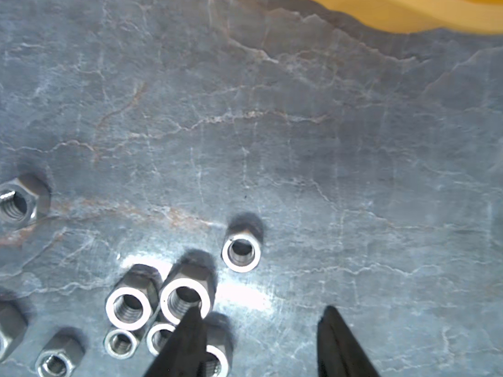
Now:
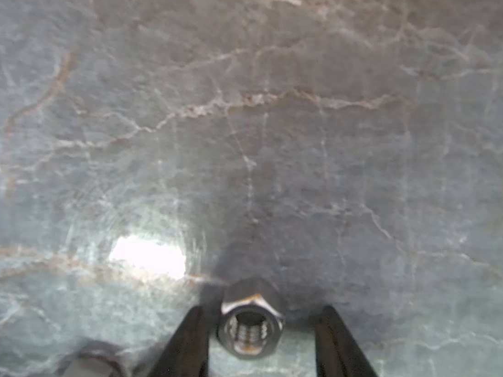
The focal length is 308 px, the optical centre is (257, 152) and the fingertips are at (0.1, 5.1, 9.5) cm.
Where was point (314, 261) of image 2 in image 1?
[282, 213]
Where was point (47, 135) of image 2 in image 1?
[124, 129]
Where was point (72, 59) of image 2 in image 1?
[144, 86]
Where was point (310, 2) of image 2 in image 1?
[283, 62]
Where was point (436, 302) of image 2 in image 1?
[356, 242]
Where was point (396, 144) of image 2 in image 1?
[330, 143]
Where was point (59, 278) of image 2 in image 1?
[121, 221]
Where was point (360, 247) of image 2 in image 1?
[309, 206]
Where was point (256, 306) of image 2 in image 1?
[246, 240]
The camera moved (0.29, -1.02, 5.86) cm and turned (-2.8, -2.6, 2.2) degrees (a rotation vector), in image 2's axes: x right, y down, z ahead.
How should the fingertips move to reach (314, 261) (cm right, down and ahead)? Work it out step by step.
In image 1: (282, 213)
Lens distortion: small
Without the rotation = (282, 213) rotated by (2.8, 2.6, -2.2) degrees = (298, 196)
Shift in y = 196 - 261 = -65 px
Pixels from centre = 196 - 152 = 44 px
Depth = (focal length * move down - pixels from centre * move ahead) / shift = (308 * (-1.02) - 44 * 5.86) / (-65) = (-314.16 - 257.84) / (-65) = -572 / (-65) = 8.8 cm
Right of the camera ≈ 1.6 cm
Down from the camera ≈ 2.9 cm
From the fingertips = (right, down, depth) - fingertips = (1.6, 2.9, 8.8) - (0.1, 5.1, 9.5) = (1.5, -2.2, -0.7) cm
Between the fingers? no
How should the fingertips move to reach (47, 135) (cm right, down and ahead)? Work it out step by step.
In image 1: (124, 129)
Lens distortion: small
Without the rotation = (124, 129) rotated by (2.8, 2.6, -2.2) degrees = (139, 119)
Shift in x = 139 - 47 = 92 px
Pixels from centre = 139 - 257 = -118 px
Depth = (focal length * move right - pixels from centre * move ahead) / shift = (308 * 0.29 - (-118) * 5.86) / 92 = (89.32 - (-691.48)) / 92 = 780.8 / 92 = 8.5 cm
Right of the camera = (x - centre x) * depth / focal length = (47 - 257) * 8.5 / 308 = -5.8 cm
Down from the camera = (y - centre y) * depth / focal length = (135 - 152) * 8.5 / 308 = -0.5 cm
From the fingertips = (right, down, depth) - fingertips = (-5.8, -0.5, 8.5) - (0.1, 5.1, 9.5) = (-5.9, -5.6, -1.0) cm
Between the fingers? no
